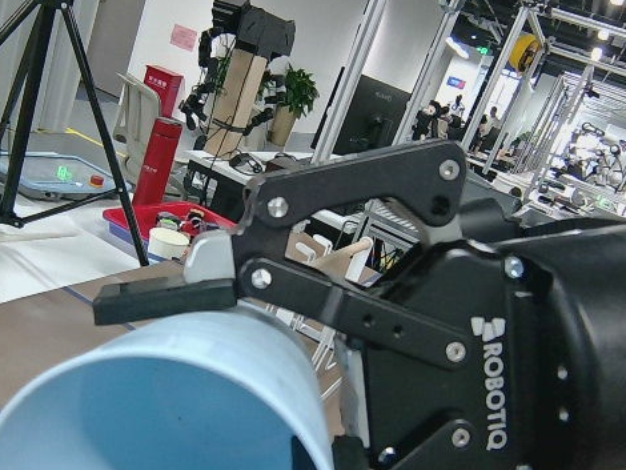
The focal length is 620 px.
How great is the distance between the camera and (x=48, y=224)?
45.82 inches

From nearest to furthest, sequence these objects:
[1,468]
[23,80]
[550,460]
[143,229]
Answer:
[1,468] < [550,460] < [23,80] < [143,229]

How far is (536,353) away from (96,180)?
131.9cm

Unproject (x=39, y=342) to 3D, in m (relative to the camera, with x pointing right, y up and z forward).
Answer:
(-0.303, -0.120, 0.670)

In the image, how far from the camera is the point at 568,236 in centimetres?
19.2

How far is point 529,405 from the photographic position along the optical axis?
0.183 meters

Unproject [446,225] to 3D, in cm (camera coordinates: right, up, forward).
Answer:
(3.8, 0.3, 18.0)

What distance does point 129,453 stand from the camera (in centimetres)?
16.2

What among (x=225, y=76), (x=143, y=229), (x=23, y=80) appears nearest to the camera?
(x=23, y=80)

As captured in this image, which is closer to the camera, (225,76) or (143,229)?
(143,229)

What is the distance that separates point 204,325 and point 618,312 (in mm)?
110

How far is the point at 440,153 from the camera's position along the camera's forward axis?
0.173 metres

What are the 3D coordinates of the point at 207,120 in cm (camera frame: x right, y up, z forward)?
(-38.1, 41.1, 221.8)

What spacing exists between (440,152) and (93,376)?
108 mm

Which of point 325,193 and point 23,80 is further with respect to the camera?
point 23,80

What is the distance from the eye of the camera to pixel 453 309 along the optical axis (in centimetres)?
17.7

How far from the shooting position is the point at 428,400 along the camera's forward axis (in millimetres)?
177

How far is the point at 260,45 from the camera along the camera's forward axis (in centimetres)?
215.4

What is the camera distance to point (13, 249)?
40.38 inches

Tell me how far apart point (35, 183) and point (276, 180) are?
123.1 cm

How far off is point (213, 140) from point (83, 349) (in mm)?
1625

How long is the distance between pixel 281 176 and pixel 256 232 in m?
0.016

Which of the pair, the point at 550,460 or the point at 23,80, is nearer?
the point at 550,460
